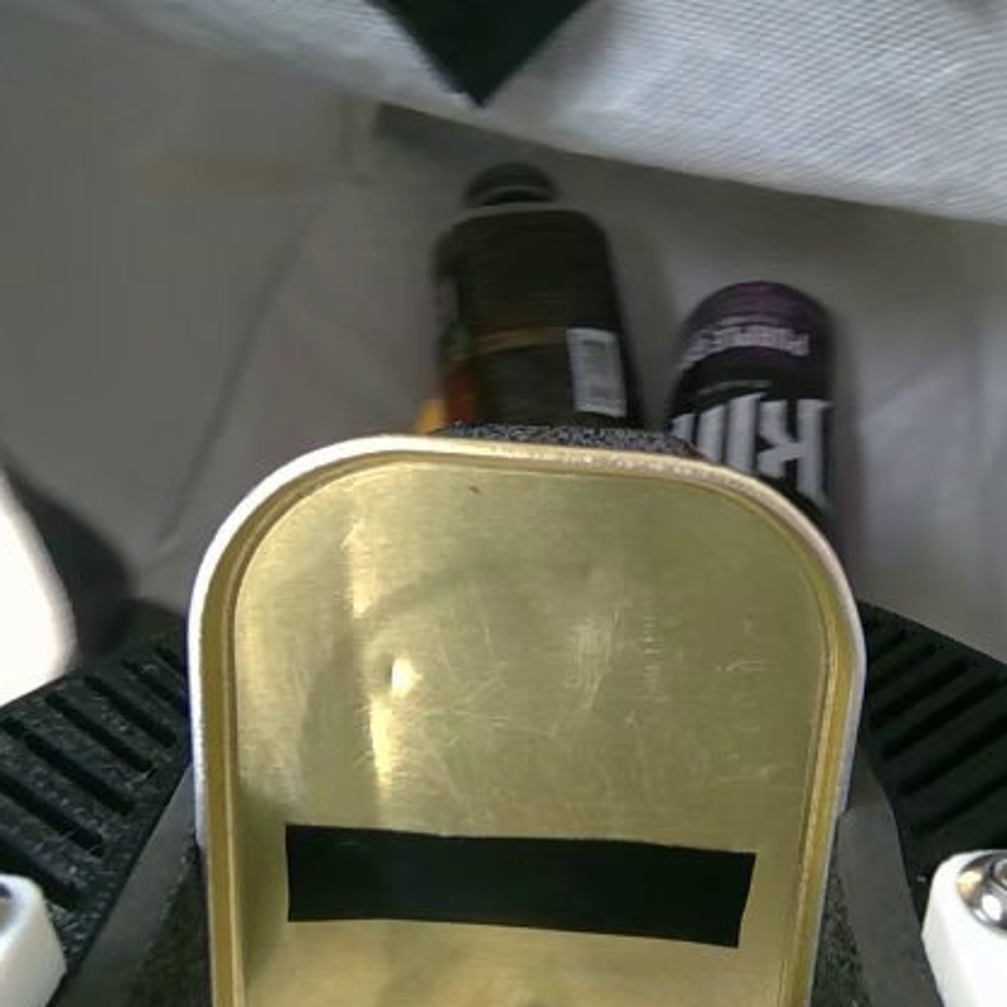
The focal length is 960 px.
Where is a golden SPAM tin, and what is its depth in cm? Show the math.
Location: (526, 693)
Edge pixels: (199, 786), (841, 786)
Size in the image = 841 - 199 = 642 px
Real size ~ 5.4 cm
Distance from the camera = focal length * real size / size in the image = 960 * 5.4 / 642 = 8.1 cm
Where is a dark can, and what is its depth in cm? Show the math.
Location: (533, 337)
Edge pixels: (439, 304), (616, 294)
Size in the image = sqrt((616 - 439)**2 + (304 - 294)**2) = 177 px
Real size ~ 5.8 cm
Distance from the camera = focal length * real size / size in the image = 960 * 5.8 / 177 = 31.5 cm
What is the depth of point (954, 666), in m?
0.096
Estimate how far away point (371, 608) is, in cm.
7.9
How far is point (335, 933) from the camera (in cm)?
8.3
